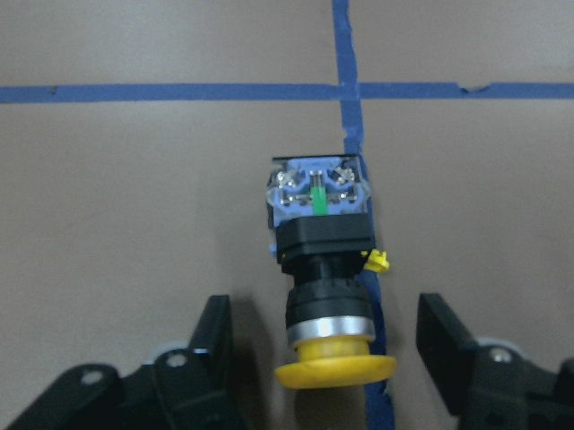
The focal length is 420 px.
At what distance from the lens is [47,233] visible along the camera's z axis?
169 mm

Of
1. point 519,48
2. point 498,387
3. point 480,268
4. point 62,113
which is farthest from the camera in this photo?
point 519,48

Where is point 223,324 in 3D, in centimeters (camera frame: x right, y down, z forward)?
(-2.3, 3.7, 13.9)

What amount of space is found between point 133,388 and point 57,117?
0.145 meters

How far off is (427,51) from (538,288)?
125 millimetres

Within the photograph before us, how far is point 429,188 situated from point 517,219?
39 millimetres

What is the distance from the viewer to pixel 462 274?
0.553 feet

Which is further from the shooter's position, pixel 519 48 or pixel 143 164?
pixel 519 48

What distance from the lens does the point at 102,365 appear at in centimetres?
11.0

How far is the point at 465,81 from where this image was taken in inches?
8.16

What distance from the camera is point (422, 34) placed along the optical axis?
218mm

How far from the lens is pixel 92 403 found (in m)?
0.095

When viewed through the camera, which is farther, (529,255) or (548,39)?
(548,39)

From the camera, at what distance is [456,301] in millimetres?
164

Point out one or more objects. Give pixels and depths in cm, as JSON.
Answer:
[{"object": "yellow cap", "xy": [334, 367], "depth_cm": 12.4}]

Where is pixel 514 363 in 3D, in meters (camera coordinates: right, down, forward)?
(0.054, 0.037, 0.103)

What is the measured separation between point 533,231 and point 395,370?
0.084 metres

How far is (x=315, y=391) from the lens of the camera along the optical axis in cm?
15.0
